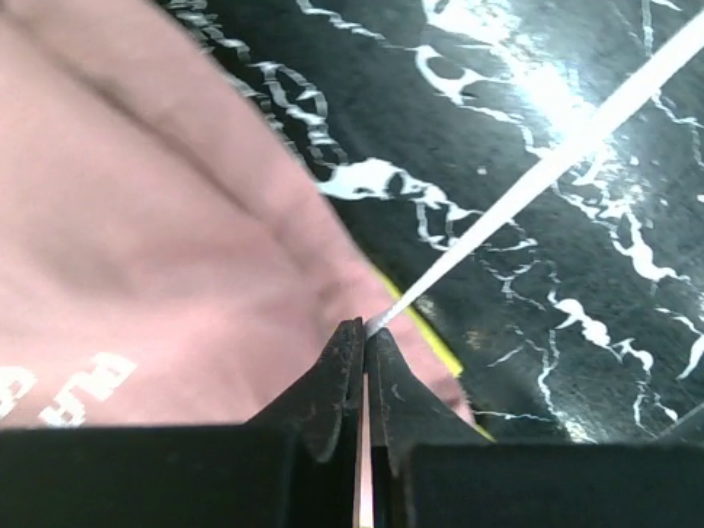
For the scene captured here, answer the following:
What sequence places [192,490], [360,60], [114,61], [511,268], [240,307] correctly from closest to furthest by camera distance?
[192,490]
[114,61]
[240,307]
[360,60]
[511,268]

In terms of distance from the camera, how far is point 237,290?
166 millimetres

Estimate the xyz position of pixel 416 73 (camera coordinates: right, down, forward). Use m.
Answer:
(0.022, -0.065, 0.191)

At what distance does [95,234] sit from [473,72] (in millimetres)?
130

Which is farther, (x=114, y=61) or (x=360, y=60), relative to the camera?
(x=360, y=60)

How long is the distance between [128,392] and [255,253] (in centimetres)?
6.5

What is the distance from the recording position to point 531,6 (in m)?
0.18

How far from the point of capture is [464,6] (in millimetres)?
183

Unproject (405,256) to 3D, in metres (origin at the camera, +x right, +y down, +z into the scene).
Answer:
(0.020, -0.003, 0.215)

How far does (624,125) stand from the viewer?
7.72 inches

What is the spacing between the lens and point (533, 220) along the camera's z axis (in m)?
0.21

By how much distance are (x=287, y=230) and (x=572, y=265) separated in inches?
4.46

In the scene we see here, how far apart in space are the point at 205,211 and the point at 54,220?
40 millimetres

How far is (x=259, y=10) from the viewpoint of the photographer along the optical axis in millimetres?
185

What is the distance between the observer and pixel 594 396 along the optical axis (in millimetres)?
237

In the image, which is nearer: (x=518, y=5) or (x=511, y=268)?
(x=518, y=5)

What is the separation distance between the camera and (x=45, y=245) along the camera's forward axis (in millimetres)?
159

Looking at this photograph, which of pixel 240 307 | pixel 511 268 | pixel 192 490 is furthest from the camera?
pixel 511 268

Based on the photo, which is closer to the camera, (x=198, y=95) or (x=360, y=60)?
(x=198, y=95)

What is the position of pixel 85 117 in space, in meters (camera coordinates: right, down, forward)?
(-0.068, -0.037, 0.146)

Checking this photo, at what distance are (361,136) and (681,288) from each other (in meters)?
0.14

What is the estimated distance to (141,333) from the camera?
0.17 meters

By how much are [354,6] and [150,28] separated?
0.07 m
